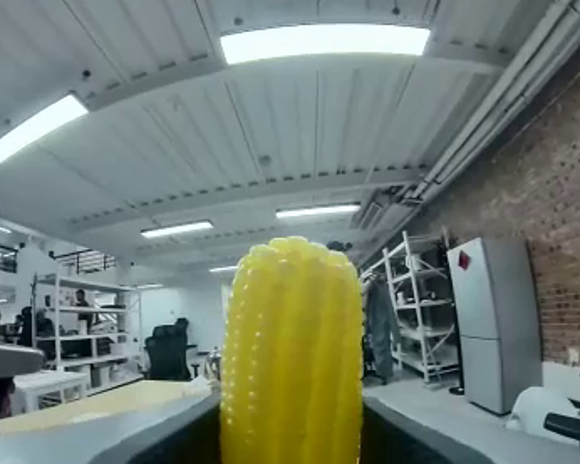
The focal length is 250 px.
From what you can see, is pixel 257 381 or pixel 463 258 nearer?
pixel 257 381

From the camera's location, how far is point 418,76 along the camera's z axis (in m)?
1.88

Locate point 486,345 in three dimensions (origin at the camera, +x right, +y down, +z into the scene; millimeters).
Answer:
(1653, 899, 1628)

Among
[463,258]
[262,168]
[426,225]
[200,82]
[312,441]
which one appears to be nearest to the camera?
[312,441]

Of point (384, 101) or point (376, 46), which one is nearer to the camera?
point (376, 46)

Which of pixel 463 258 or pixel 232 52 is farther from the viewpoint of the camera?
pixel 463 258

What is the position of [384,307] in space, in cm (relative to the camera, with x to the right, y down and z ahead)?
(89.9, 69.8, 221.3)

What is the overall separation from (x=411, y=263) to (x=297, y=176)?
1.89m

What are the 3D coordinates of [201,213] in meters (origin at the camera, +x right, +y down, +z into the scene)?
(-1.446, -0.324, 4.086)

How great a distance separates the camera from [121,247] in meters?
4.67

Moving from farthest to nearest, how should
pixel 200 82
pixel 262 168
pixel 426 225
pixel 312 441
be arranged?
pixel 426 225, pixel 262 168, pixel 200 82, pixel 312 441

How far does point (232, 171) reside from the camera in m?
3.10

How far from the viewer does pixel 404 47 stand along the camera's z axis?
4.224 feet

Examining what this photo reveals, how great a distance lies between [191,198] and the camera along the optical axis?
11.305 feet

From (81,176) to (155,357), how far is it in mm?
2324

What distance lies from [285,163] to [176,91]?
161.8 centimetres

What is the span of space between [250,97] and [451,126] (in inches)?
83.78

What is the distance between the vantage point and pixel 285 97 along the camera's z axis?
211.9cm

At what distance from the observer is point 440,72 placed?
5.963 feet

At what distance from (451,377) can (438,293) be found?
3.953ft

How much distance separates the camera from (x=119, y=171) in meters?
2.68

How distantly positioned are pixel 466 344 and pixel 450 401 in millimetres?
647

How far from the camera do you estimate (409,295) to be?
3.55 m
